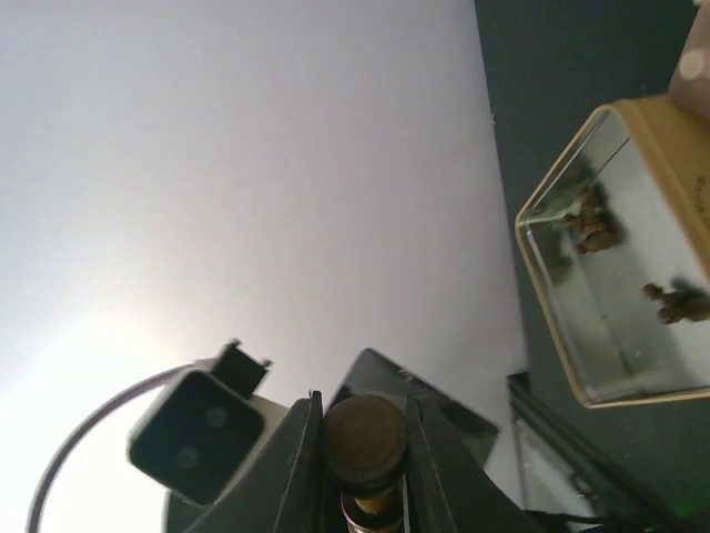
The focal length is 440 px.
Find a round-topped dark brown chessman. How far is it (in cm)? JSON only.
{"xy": [366, 426], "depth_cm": 7.4}
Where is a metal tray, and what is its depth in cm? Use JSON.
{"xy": [622, 358], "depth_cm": 38.3}
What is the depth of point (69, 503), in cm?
63.9
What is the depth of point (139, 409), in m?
0.630
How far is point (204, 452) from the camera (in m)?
0.174
